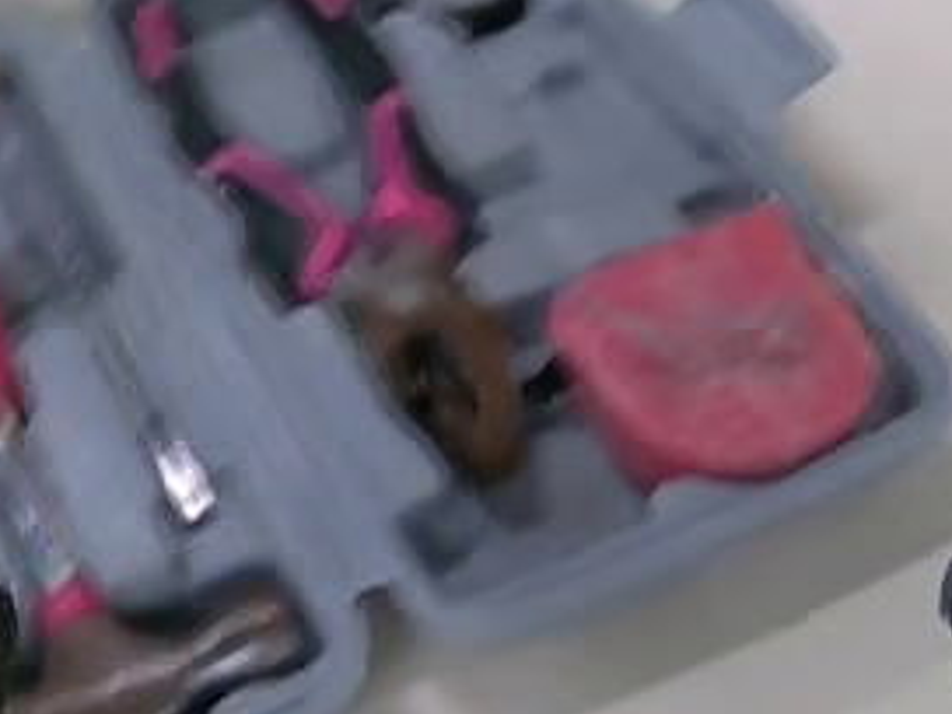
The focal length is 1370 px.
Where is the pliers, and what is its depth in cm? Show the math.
Location: (379, 267)
Endpoints: (261, 272), (446, 172)
Span in pixels = √((446 - 261)² + (272 - 172)²) = 210 px
Actual span ≈ 4.7 cm
Depth = focal length × actual span / span in pixels = 1370 × 4.7 / 210 = 30.7 cm
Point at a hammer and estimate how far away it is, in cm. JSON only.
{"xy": [124, 687], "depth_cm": 24.0}
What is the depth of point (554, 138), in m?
0.31
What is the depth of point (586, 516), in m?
0.27
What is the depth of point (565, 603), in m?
0.25
